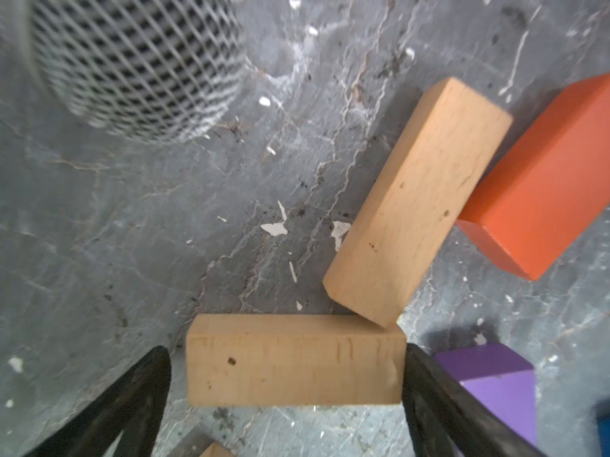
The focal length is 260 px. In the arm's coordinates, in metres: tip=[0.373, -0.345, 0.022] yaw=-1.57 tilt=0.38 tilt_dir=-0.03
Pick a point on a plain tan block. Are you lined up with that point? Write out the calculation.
Plain tan block: at (296, 360)
Going straight down, the gripper lands at: (283, 364)
Error right in the image ≈ 0.004 m
Error up in the image ≈ 0.006 m
Image right, in the arm's axes = (cos(yaw), sin(yaw)) = (cos(-1.57), sin(-1.57)) = (0.001, -1.000)
Image up, in the arm's axes = (-sin(yaw), cos(yaw)) = (1.000, 0.001)
Move = error right × image right + error up × image up = 0.004 × (0.001, -1.000) + 0.006 × (1.000, 0.001) = (0.006, -0.004) m
Goal = tip + move = (0.373, -0.345) + (0.006, -0.004) = (0.379, -0.349) m
Distance to move = √(0.006² + (-0.004)²) = 0.007 m
Lined up (within 0.02 m)? 0.007 < 0.02, so yes
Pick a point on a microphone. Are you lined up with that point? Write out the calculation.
Microphone: at (141, 67)
Going straight down, the gripper lands at: (283, 364)
Error right in the image ≈ -0.027 m
Error up in the image ≈ 0.081 m
Image right, in the arm's axes = (cos(yaw), sin(yaw)) = (cos(-1.57), sin(-1.57)) = (0.001, -1.000)
Image up, in the arm's axes = (-sin(yaw), cos(yaw)) = (1.000, 0.001)
Move = error right × image right + error up × image up = -0.027 × (0.001, -1.000) + 0.081 × (1.000, 0.001) = (0.081, 0.027) m
Goal = tip + move = (0.373, -0.345) + (0.081, 0.027) = (0.454, -0.318) m
Distance to move = √(0.081² + 0.027²) = 0.085 m
Lined up (within 0.02 m)? 0.085 ≥ 0.02, so no
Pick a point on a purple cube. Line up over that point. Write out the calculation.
Purple cube: at (493, 380)
Going straight down, the gripper lands at: (283, 364)
Error right in the image ≈ 0.074 m
Error up in the image ≈ -0.003 m
Image right, in the arm's axes = (cos(yaw), sin(yaw)) = (cos(-1.57), sin(-1.57)) = (0.001, -1.000)
Image up, in the arm's axes = (-sin(yaw), cos(yaw)) = (1.000, 0.001)
Move = error right × image right + error up × image up = 0.074 × (0.001, -1.000) + (-0.003) × (1.000, 0.001) = (-0.003, -0.074) m
Goal = tip + move = (0.373, -0.345) + (-0.003, -0.074) = (0.370, -0.419) m
Distance to move = √((-0.003)² + (-0.074)²) = 0.074 m
Already lined up (within 0.02 m)? 0.074 ≥ 0.02, so no
